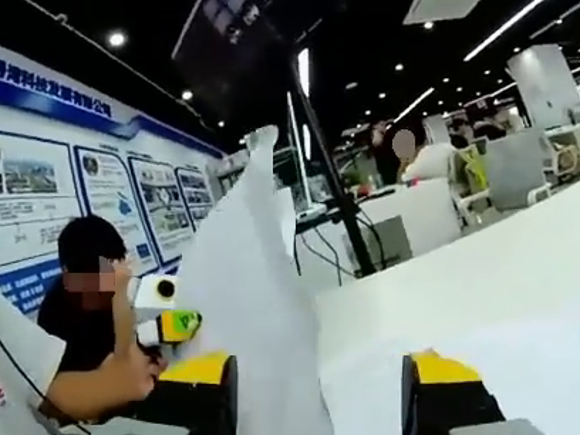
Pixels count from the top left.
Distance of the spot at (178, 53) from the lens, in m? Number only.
0.869

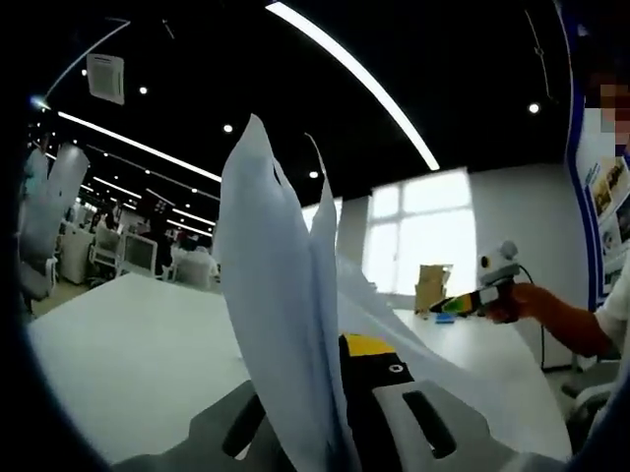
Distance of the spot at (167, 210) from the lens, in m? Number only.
2.223

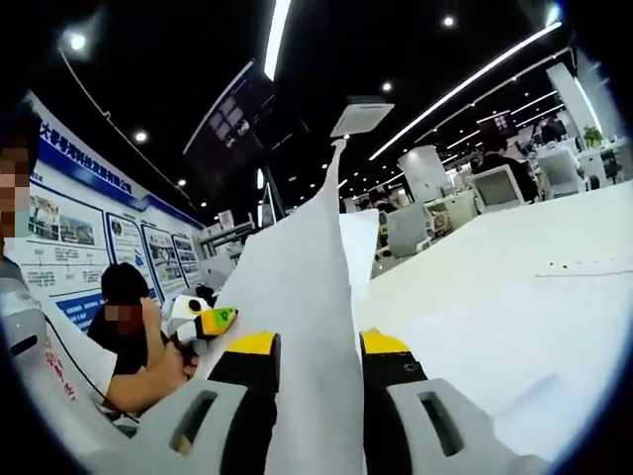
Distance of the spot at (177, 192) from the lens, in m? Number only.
3.679

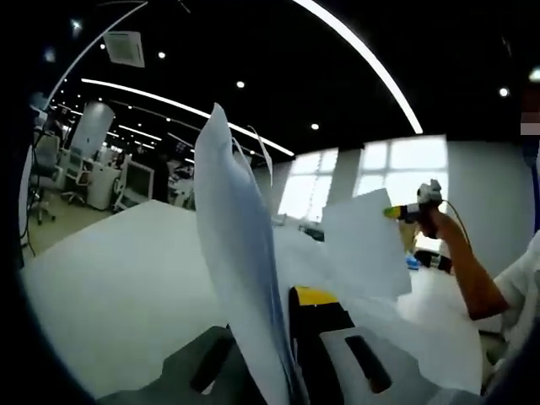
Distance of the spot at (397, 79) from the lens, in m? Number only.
1.709

